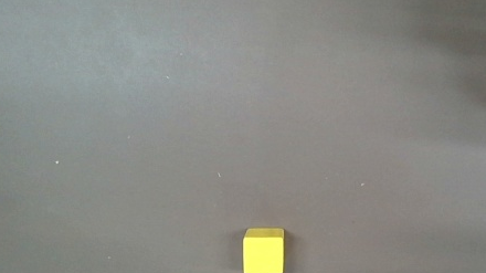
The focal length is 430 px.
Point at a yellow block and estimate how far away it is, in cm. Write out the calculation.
Position in the image: (262, 251)
Edges: (242, 252), (285, 252)
Span in the image = 285 − 242 = 43 px
True span ≈ 5.3 cm
Distance = focal length × true span ÷ span in the image = 430 × 5.3 ÷ 43 = 53.0 cm
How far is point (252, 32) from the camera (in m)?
0.545
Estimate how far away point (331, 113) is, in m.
0.556
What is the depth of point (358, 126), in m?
0.558
